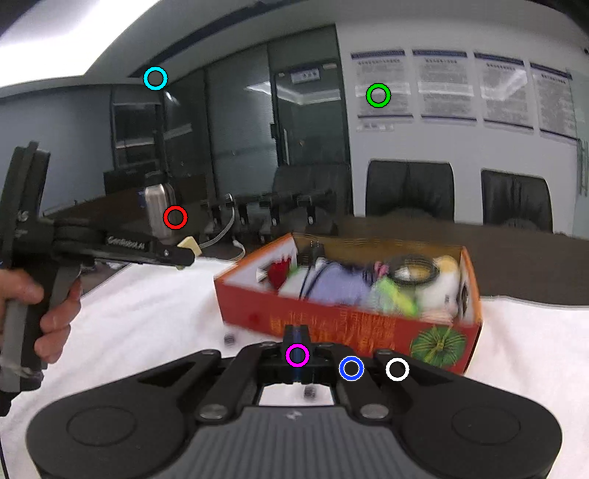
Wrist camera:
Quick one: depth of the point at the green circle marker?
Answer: 237.6 centimeters
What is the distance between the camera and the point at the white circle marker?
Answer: 7.6 centimeters
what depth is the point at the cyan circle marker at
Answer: 306.7 centimeters
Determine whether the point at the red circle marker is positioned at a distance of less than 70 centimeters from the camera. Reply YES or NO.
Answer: NO
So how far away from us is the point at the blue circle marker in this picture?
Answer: 8.0 centimeters
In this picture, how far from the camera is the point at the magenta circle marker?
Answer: 9.9 centimeters
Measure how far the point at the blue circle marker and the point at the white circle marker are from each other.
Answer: 1.4 centimeters
